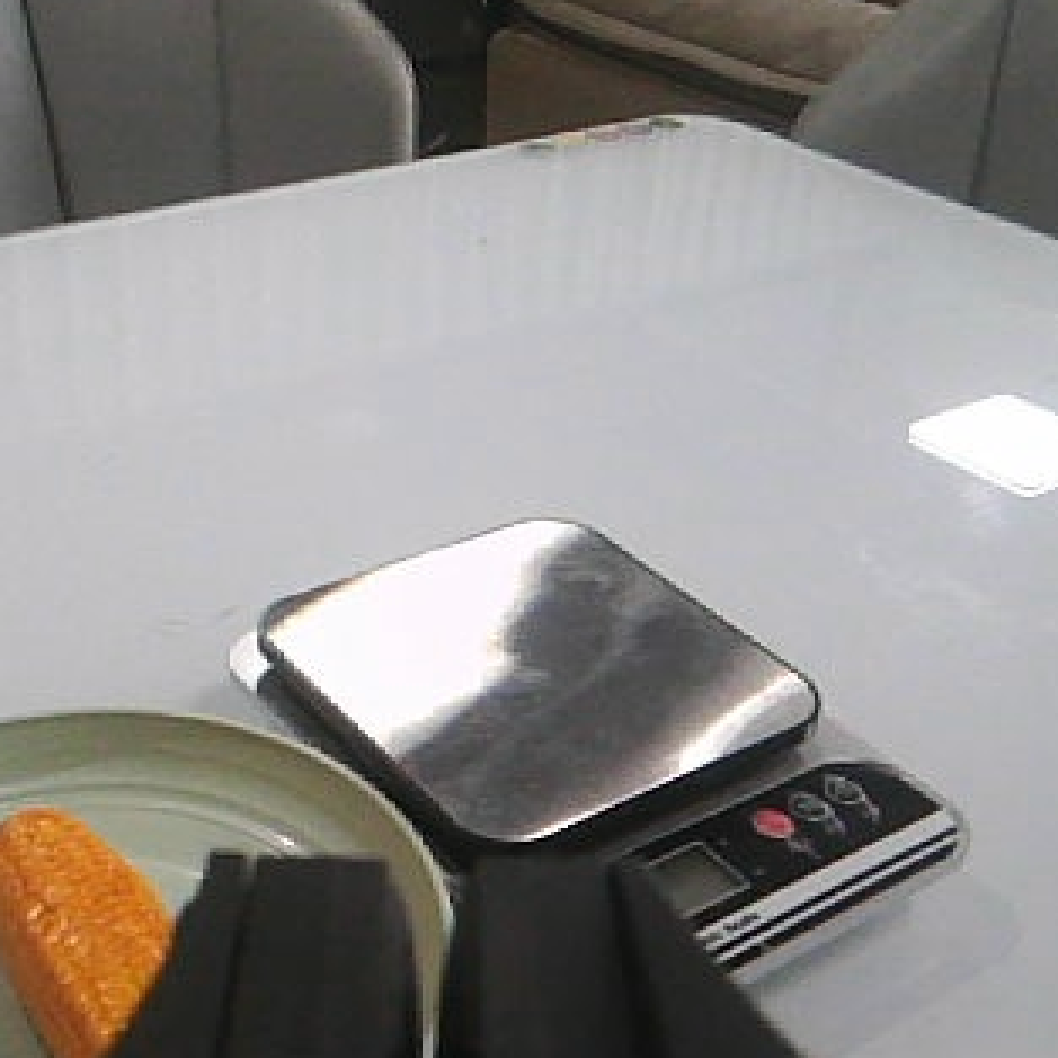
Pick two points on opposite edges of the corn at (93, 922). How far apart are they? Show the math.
Real span ≈ 3.9 cm
Edge pixels: (4, 967), (152, 893)
Apparent span = sqrt((152 - 4)^2 + (967 - 893)^2) = 165 px
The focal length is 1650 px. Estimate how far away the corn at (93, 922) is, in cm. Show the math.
Distance from the camera = focal length * real span / apparent span = 1650 * 3.9 / 165 = 39.0 cm
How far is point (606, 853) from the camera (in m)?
0.458
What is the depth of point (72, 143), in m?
1.229
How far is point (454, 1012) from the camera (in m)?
0.098
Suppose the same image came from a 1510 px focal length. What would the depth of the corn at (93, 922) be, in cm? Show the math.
Distance from the camera = focal length * real span / apparent span = 1510 * 3.9 / 165 = 35.7 cm
